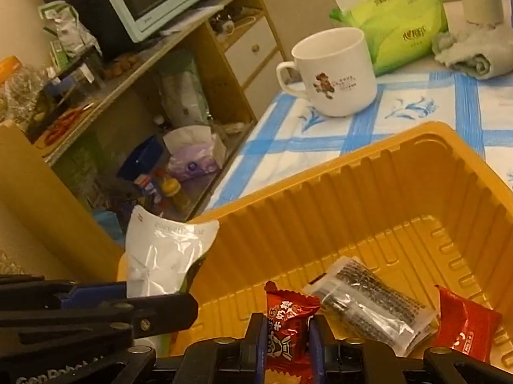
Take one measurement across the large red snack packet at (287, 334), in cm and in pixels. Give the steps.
Physical size ≈ 3.0 cm
Edges: (282, 373), (293, 291)
Size in the image = √((293 − 282)² + (373 − 291)²) = 83 px
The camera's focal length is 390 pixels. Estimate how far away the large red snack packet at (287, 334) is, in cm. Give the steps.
Depth = focal length × physical size ÷ size in the image = 390 × 3.0 ÷ 83 = 14.1 cm
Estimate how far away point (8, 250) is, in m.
0.84
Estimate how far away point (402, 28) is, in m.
0.43
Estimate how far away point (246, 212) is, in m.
0.28
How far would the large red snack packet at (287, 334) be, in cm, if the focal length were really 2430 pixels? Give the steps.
Depth = focal length × physical size ÷ size in the image = 2430 × 3.0 ÷ 83 = 87.8 cm
